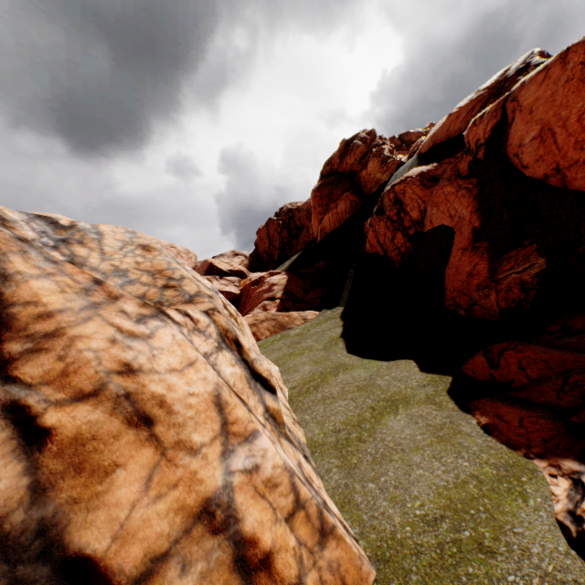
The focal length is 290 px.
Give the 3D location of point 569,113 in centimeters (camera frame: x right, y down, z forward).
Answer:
(859, -555, 909)

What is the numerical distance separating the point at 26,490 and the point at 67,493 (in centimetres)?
33

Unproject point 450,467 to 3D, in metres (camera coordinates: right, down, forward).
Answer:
(3.09, 3.43, 5.73)

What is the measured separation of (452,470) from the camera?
566 centimetres

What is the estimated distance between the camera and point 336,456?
267 inches

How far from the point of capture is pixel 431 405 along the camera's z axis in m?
7.73

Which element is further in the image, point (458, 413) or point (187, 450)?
point (458, 413)

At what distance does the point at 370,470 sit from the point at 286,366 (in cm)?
664

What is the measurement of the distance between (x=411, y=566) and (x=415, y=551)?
22cm

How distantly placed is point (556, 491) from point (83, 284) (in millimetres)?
8280

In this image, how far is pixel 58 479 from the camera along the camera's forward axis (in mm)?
2969

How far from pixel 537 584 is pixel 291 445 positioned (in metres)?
3.98

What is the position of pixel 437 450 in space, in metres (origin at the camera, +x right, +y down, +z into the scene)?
(3.08, 3.36, 6.23)

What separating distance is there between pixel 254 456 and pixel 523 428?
552 centimetres

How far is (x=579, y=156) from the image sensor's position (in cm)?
909

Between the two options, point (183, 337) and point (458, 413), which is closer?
point (183, 337)

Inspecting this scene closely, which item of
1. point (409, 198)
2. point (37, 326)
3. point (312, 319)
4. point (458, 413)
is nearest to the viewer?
point (37, 326)

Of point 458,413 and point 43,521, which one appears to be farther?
point 458,413

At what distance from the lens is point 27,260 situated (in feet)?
13.5

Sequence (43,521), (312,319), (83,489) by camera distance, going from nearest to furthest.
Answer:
(43,521) < (83,489) < (312,319)

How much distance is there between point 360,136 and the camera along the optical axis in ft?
101

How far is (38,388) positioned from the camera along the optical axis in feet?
11.1

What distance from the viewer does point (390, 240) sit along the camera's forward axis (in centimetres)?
1634
